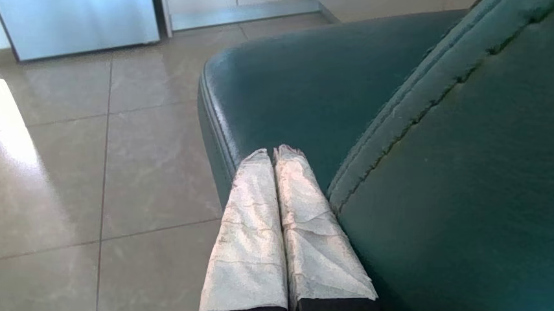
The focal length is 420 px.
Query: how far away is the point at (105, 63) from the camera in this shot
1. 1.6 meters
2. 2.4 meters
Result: 1
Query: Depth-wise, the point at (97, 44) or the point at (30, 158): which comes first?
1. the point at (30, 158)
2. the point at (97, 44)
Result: 1
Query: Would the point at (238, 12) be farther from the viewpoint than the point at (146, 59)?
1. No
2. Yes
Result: 2
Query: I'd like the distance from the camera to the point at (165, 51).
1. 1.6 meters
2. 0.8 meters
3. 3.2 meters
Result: 1
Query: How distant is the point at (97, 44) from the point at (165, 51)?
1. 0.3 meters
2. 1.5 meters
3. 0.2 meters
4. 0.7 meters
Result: 1
